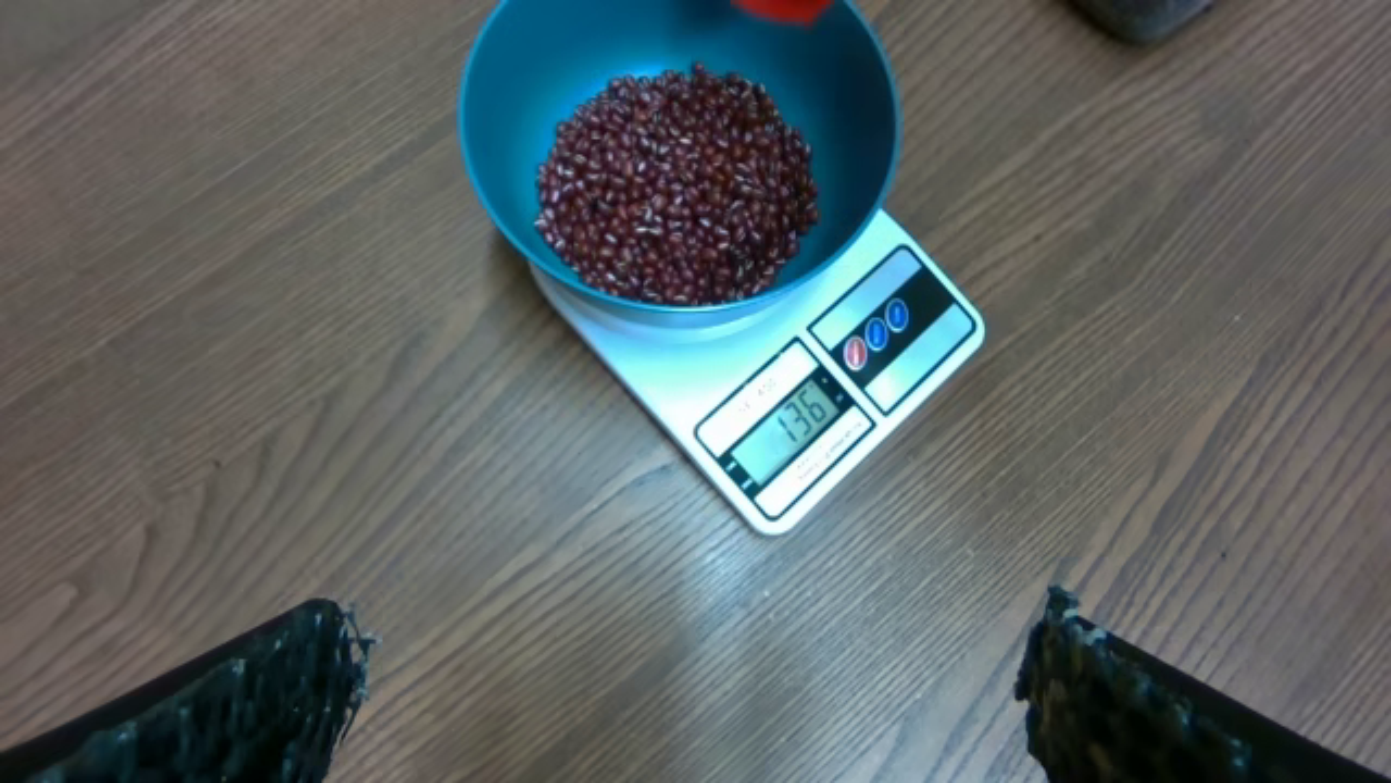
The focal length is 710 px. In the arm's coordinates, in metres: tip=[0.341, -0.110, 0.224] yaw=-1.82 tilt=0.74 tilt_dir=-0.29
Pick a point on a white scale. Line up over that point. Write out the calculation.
White scale: at (779, 390)
Where the gripper would land: (676, 611)
Error right in the image ≈ 0.045 m
Error up in the image ≈ 0.097 m
Image right, in the arm's axes = (cos(yaw), sin(yaw)) = (cos(-1.82), sin(-1.82)) = (-0.247, -0.969)
Image up, in the arm's axes = (-sin(yaw), cos(yaw)) = (0.969, -0.247)
Move = error right × image right + error up × image up = 0.045 × (-0.247, -0.969) + 0.097 × (0.969, -0.247) = (0.083, -0.068) m
Target = tip + move = (0.341, -0.110) + (0.083, -0.068) = (0.424, -0.178) m
Distance to move = √(0.083² + (-0.068)²) = 0.107 m
Lined up already (within 0.02 m)? 0.107 ≥ 0.02, so no
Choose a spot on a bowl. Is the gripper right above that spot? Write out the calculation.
Bowl: at (557, 44)
Where the gripper would land: (676, 611)
Error right in the image ≈ -0.055 m
Error up in the image ≈ 0.235 m
Image right, in the arm's axes = (cos(yaw), sin(yaw)) = (cos(-1.82), sin(-1.82)) = (-0.247, -0.969)
Image up, in the arm's axes = (-sin(yaw), cos(yaw)) = (0.969, -0.247)
Move = error right × image right + error up × image up = -0.055 × (-0.247, -0.969) + 0.235 × (0.969, -0.247) = (0.241, -0.005) m
Target = tip + move = (0.341, -0.110) + (0.241, -0.005) = (0.582, -0.115) m
Distance to move = √(0.241² + (-0.005)²) = 0.241 m
Lined up (within 0.02 m)? 0.241 ≥ 0.02, so no
